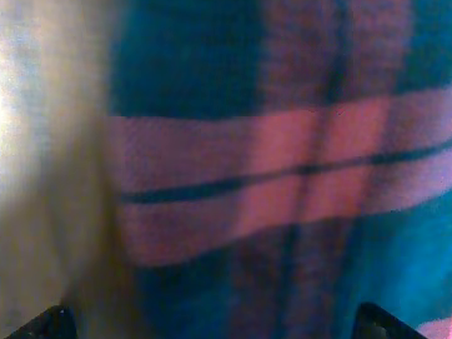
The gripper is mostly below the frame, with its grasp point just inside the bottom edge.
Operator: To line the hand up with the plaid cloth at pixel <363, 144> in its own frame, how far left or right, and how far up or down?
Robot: right: 1.4 inches, up: 1.6 inches
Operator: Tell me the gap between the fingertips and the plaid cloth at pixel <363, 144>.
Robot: approximately 2.2 inches
